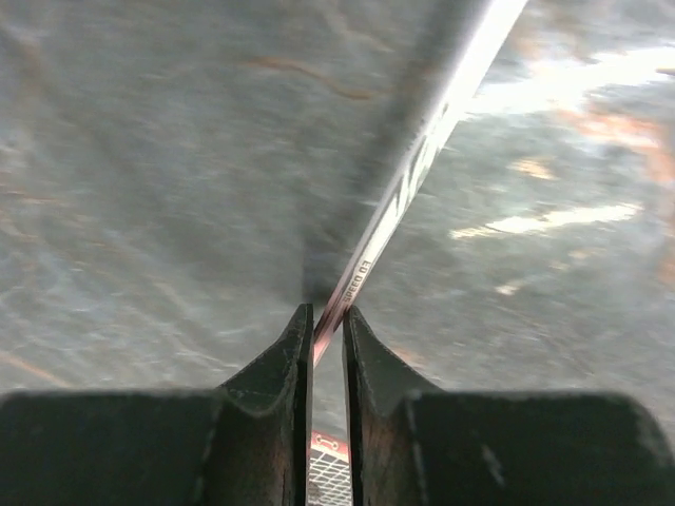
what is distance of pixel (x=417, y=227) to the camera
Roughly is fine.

I'd say 0.12 m.

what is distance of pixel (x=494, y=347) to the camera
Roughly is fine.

I'd say 0.16 m.

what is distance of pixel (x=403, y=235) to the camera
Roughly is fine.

I'd say 0.13 m.

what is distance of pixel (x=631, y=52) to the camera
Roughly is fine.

I'd say 0.09 m.

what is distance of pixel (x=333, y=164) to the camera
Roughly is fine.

I'd say 0.11 m.

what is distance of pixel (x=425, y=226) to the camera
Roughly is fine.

I'd say 0.12 m.

